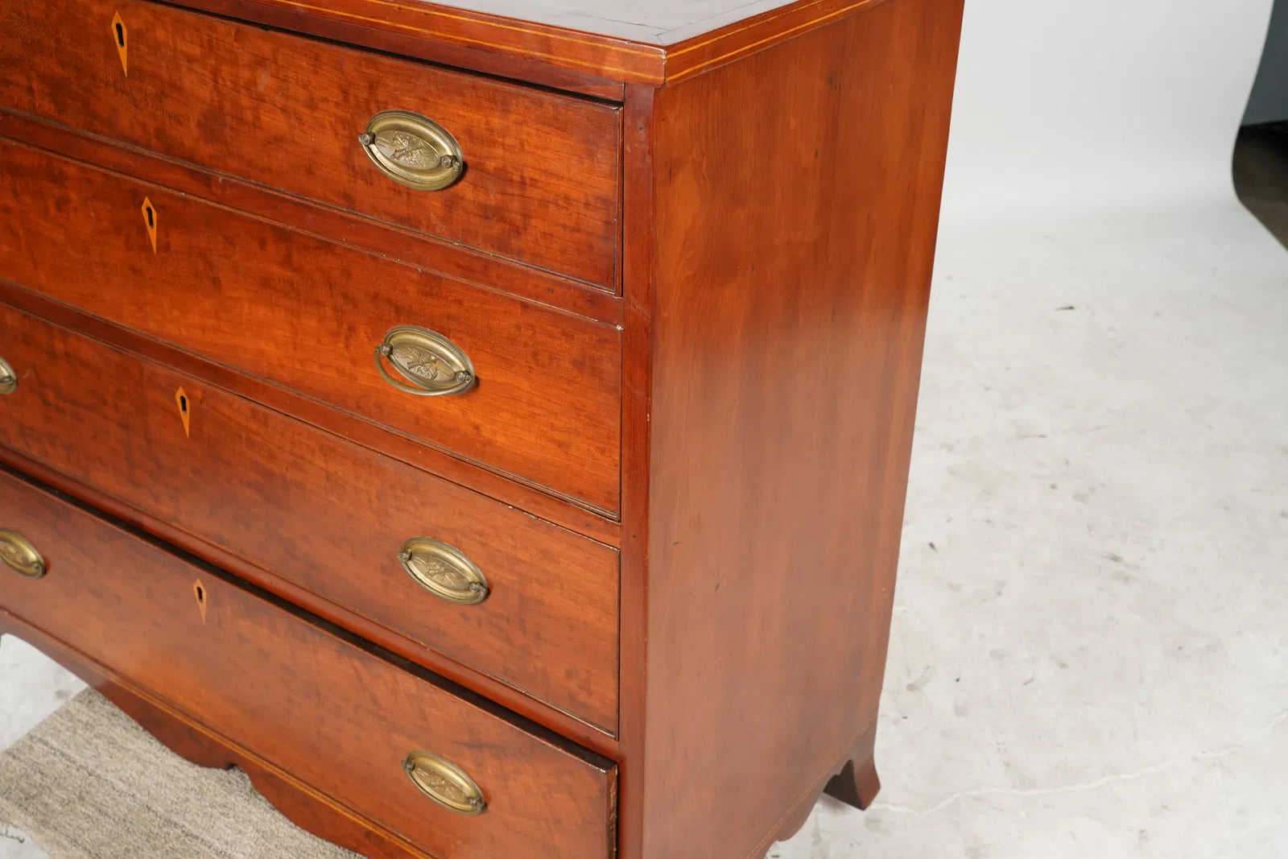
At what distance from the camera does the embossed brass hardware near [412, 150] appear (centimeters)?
The camera is 153.2 centimeters from the embossed brass hardware near [412, 150].
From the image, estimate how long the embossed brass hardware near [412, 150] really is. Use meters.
Looks like 0.076 meters.
